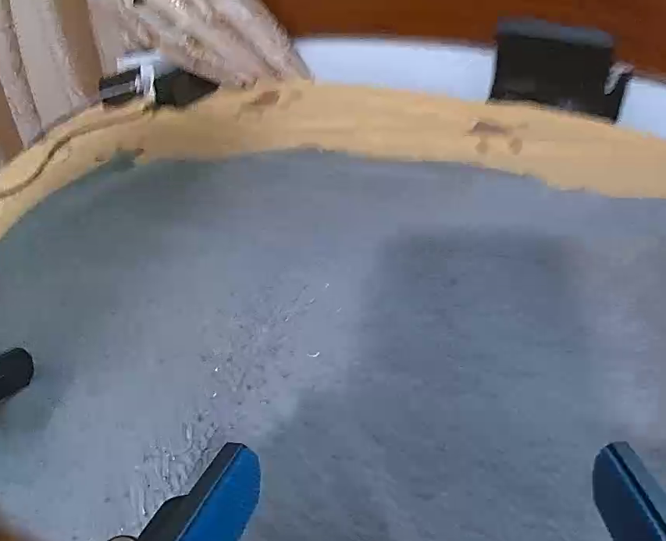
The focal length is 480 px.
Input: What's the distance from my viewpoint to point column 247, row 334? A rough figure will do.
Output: around 19 centimeters
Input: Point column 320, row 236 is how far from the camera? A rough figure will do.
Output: around 24 centimeters
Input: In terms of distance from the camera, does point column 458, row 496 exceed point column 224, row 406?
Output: nope
